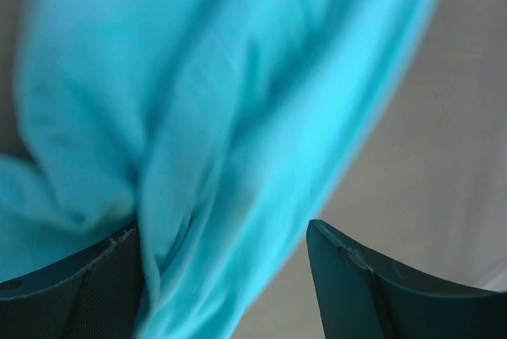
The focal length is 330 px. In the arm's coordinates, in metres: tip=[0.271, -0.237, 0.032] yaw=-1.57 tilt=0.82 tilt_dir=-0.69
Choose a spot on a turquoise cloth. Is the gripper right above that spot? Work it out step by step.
Turquoise cloth: at (204, 108)
Spot straight below the gripper: (212, 214)
Gap right in the image: about -0.003 m
Gap up in the image: about 0.050 m
Image right, in the arm's axes = (cos(yaw), sin(yaw)) = (cos(-1.57), sin(-1.57)) = (0.001, -1.000)
Image up, in the arm's axes = (-sin(yaw), cos(yaw)) = (1.000, 0.001)
Move = gap right * image right + gap up * image up = -0.003 * (0.001, -1.000) + 0.050 * (1.000, 0.001) = (0.050, 0.003) m
New position = tip + move = (0.271, -0.237) + (0.050, 0.003) = (0.321, -0.234) m
Distance to move = sqrt(0.050^2 + 0.003^2) = 0.050 m
Lined up (within 0.02 m)? 0.050 >= 0.02, so no
